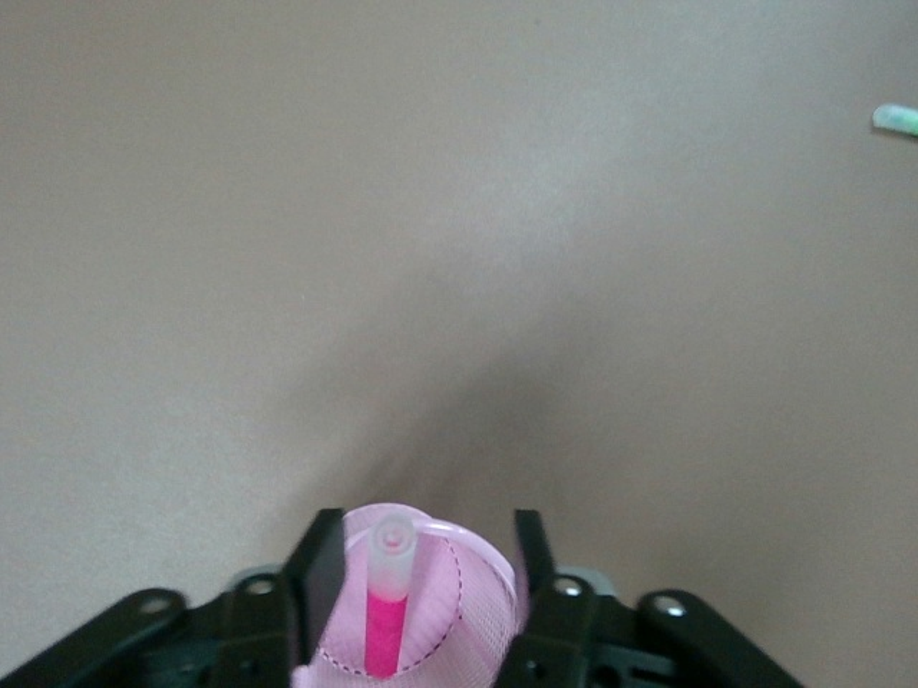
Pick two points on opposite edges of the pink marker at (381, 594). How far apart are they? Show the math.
Real span ≈ 1.4 cm
Opposite edges: (367, 593), (407, 598)
Span in the image = √((407 - 367)² + (598 - 593)²) = 40 px
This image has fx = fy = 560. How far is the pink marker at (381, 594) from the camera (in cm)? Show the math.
Depth = focal length × real span / span in the image = 560 × 1.4 / 40 = 19.6 cm
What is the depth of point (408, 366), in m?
0.30
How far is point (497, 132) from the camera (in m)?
0.34
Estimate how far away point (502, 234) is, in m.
0.33
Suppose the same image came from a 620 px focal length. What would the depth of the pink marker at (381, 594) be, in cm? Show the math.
Depth = focal length × real span / span in the image = 620 × 1.4 / 40 = 21.7 cm
